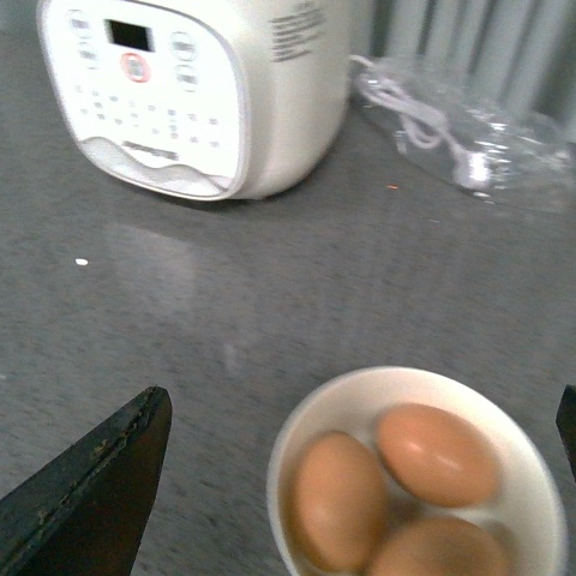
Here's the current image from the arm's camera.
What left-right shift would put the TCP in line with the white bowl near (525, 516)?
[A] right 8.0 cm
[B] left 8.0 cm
[A] right 8.0 cm
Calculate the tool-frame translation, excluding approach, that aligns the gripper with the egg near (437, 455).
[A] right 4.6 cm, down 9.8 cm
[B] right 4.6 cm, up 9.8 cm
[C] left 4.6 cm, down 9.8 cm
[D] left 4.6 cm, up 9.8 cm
[A] right 4.6 cm, down 9.8 cm
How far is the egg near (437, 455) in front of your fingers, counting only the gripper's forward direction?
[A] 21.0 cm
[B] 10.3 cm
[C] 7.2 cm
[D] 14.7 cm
[C] 7.2 cm
